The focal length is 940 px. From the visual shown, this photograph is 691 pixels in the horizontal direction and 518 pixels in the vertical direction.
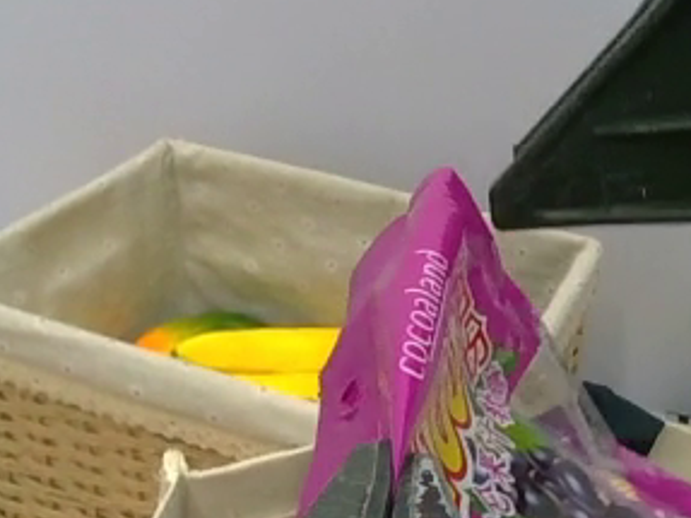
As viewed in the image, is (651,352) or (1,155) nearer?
(651,352)

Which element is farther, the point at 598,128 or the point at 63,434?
the point at 63,434

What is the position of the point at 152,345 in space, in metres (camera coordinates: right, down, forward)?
(-0.142, 0.065, 0.716)

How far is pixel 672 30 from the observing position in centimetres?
22.4

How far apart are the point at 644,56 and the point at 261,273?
0.543m

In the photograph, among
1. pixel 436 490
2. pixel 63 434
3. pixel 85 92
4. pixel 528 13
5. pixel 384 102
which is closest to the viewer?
pixel 436 490

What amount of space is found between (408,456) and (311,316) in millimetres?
610

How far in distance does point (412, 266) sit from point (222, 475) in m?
0.174

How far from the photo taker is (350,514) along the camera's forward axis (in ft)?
0.364

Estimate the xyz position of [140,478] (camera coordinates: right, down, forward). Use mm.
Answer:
(-115, 124, 538)

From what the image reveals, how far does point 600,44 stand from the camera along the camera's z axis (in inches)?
26.39

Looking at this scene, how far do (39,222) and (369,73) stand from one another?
269 millimetres

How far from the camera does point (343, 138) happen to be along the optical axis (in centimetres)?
77.3

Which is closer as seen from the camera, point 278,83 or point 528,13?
point 528,13

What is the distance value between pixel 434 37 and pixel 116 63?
0.276 m

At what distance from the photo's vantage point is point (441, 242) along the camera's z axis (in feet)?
0.593

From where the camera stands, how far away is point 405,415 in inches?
5.63

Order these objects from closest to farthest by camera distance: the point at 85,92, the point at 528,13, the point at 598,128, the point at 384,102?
the point at 598,128 < the point at 528,13 < the point at 384,102 < the point at 85,92

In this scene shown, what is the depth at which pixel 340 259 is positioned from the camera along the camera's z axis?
709mm

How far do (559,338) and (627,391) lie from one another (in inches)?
11.20

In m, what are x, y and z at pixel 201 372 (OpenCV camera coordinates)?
(-0.072, 0.057, 0.481)

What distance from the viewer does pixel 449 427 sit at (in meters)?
0.166

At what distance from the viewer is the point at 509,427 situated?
0.624ft
